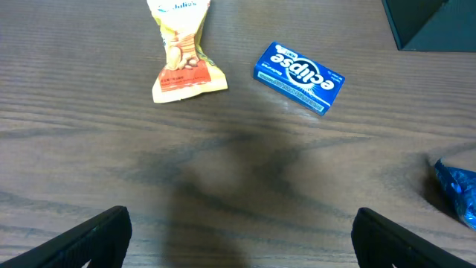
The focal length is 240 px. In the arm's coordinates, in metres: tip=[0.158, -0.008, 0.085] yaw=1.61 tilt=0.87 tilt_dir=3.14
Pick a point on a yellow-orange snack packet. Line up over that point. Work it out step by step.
Yellow-orange snack packet: pixel (190, 75)
Spot straight below the gripper: (232, 229)
Error right in the image: about -0.039 m
Error up in the image: about 0.124 m
Image right, in the arm's axes = (cos(yaw), sin(yaw)) = (cos(1.61), sin(1.61)) = (-0.039, 0.999)
Image up, in the arm's axes = (-sin(yaw), cos(yaw)) = (-0.999, -0.039)
Move = error right * image right + error up * image up = -0.039 * (-0.039, 0.999) + 0.124 * (-0.999, -0.039) = (-0.122, -0.044) m
Target = tip + move = (0.158, -0.008) + (-0.122, -0.044) = (0.036, -0.052) m
Distance to move = sqrt((-0.122)^2 + (-0.044)^2) = 0.130 m
Lined up before the move (within 0.02 m)? 0.130 >= 0.02, so no
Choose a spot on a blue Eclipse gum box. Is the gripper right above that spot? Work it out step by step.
Blue Eclipse gum box: pixel (290, 73)
Spot straight below the gripper: (232, 229)
Error right in the image: about 0.049 m
Error up in the image: about 0.129 m
Image right, in the arm's axes = (cos(yaw), sin(yaw)) = (cos(1.61), sin(1.61)) = (-0.039, 0.999)
Image up, in the arm's axes = (-sin(yaw), cos(yaw)) = (-0.999, -0.039)
Move = error right * image right + error up * image up = 0.049 * (-0.039, 0.999) + 0.129 * (-0.999, -0.039) = (-0.131, 0.044) m
Target = tip + move = (0.158, -0.008) + (-0.131, 0.044) = (0.027, 0.036) m
Distance to move = sqrt((-0.131)^2 + 0.044^2) = 0.138 m
Lined up (within 0.02 m)? 0.138 >= 0.02, so no
